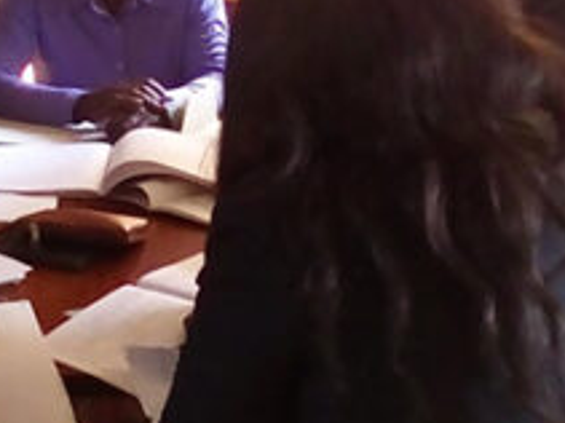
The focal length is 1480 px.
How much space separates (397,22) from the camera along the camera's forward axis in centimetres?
108

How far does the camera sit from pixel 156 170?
1.96 meters

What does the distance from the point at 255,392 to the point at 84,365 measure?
1.28 feet

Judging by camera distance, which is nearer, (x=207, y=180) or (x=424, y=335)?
(x=424, y=335)

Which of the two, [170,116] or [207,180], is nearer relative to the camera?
[207,180]

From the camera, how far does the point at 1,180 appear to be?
201 cm

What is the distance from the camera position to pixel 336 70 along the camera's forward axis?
3.55 feet

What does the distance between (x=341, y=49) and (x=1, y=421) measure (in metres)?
0.52

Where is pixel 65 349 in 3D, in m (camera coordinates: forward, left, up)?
(1.49, 0.22, -0.14)

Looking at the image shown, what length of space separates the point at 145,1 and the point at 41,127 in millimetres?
461

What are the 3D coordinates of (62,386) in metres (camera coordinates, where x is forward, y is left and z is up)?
(1.42, 0.21, -0.17)

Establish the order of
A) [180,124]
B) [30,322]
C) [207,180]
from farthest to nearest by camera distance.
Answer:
1. [180,124]
2. [207,180]
3. [30,322]

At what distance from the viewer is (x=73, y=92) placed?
243 centimetres

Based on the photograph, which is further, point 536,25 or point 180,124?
point 180,124

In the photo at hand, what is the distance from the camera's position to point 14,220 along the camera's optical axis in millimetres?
1828

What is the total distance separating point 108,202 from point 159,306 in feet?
1.32

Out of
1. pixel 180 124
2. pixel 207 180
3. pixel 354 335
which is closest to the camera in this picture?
pixel 354 335

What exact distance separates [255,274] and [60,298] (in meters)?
0.59

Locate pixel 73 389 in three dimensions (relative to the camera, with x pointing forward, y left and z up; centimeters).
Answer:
(146, 21, -18)

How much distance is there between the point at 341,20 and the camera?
3.56ft

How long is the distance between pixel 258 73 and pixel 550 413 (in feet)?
1.06

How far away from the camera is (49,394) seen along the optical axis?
1.41 metres

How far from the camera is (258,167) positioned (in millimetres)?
1087
